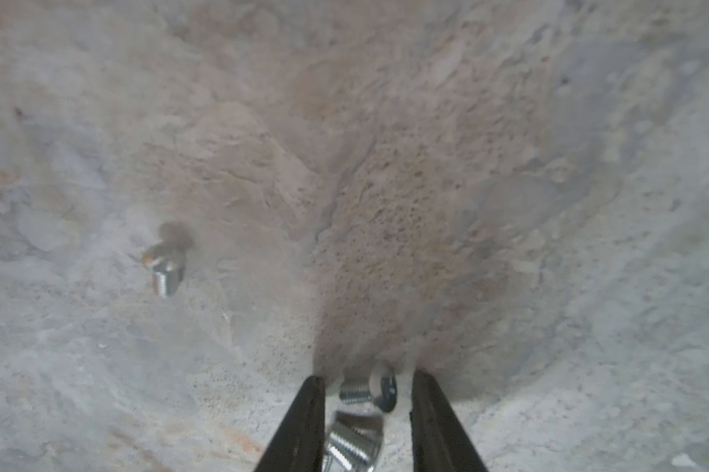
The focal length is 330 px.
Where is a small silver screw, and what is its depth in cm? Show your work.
Position in the image: (377, 389)
Endpoints: (347, 379), (397, 390)
Apparent size = sqrt((397 - 347)**2 + (390 - 379)**2) = 51 px
Physical size ~ 1.4 cm
Depth = focal length * physical size / apparent size = 330 * 1.4 / 51 = 9.1 cm
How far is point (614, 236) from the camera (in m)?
0.074
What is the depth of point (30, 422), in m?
0.121
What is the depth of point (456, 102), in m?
0.067
